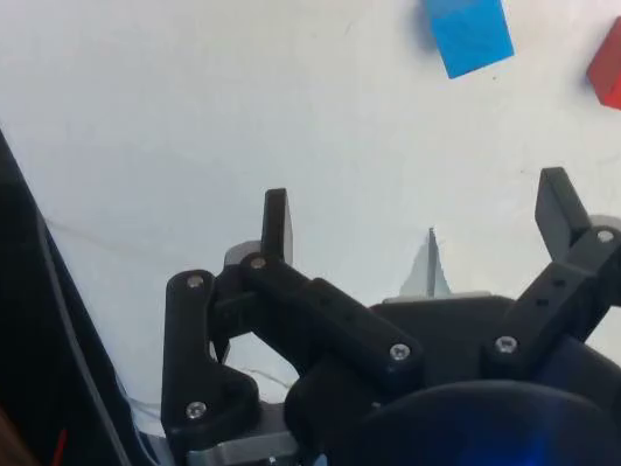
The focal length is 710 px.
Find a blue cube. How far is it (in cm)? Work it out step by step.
Pixel: (471, 29)
Edges: (437, 39), (505, 22)
Size in the image = √((505 - 437)² + (39 - 22)²) = 70 px
True size ≈ 4.6 cm
Distance from the camera = focal length × true size / size in the image = 710 × 4.6 / 70 = 46.7 cm
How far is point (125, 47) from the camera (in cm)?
56.1
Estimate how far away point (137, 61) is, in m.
0.57
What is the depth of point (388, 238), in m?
0.71
